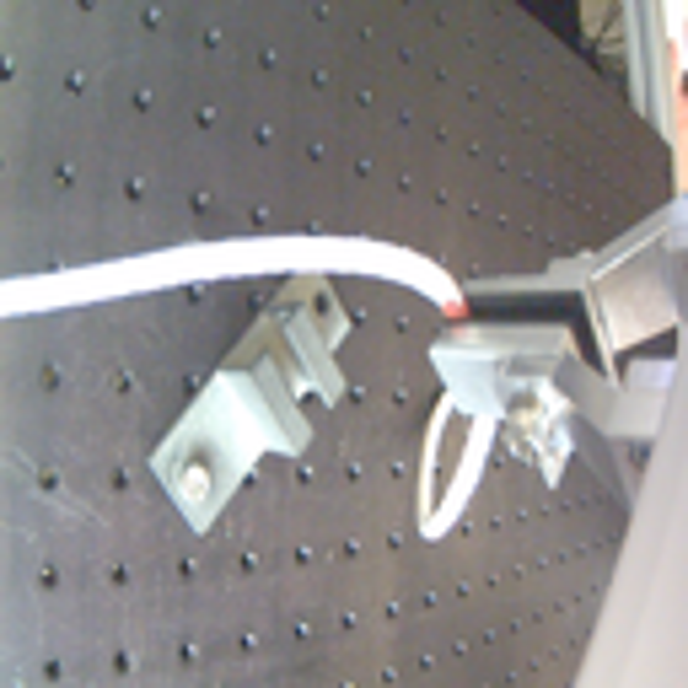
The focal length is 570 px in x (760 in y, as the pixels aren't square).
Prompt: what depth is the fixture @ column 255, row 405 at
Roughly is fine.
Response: 8 inches

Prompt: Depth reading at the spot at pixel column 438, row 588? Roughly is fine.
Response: 11 inches

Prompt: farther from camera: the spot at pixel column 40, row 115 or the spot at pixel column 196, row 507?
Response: the spot at pixel column 196, row 507

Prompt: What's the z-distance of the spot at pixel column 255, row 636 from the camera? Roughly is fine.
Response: 8 inches

